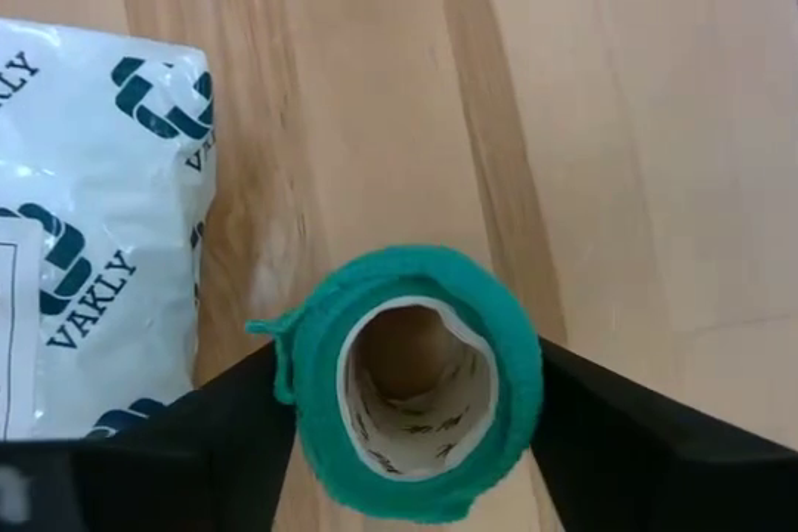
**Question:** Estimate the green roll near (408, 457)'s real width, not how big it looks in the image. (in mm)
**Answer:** 44

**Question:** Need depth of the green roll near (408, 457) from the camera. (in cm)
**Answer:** 8.9

